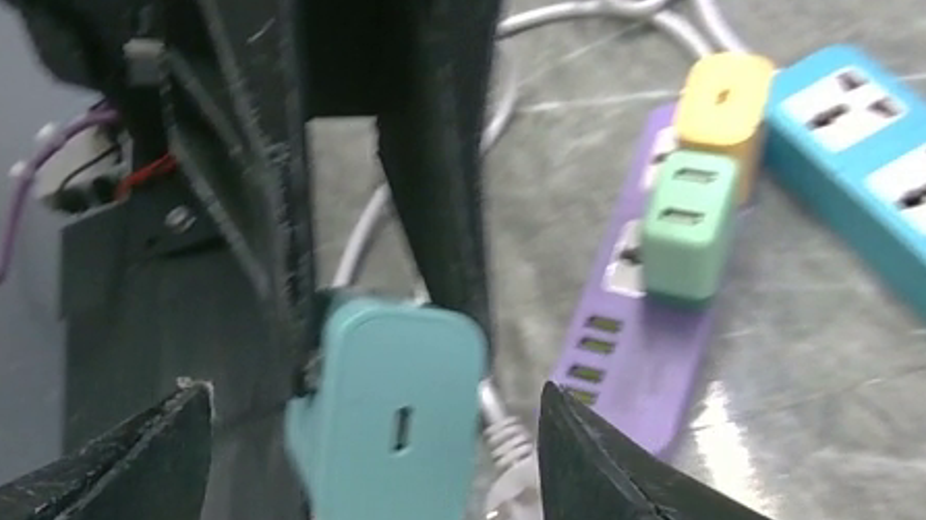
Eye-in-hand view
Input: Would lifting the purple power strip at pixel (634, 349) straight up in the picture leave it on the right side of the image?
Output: Yes.
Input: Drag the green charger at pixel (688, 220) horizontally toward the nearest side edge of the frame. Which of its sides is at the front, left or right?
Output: Right.
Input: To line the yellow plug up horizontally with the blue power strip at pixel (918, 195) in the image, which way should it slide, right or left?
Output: Right.
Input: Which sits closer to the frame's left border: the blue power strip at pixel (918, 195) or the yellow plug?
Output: The yellow plug.
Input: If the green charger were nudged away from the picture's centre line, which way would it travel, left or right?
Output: Right.
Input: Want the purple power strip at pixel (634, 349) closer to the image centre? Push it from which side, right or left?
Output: Right.
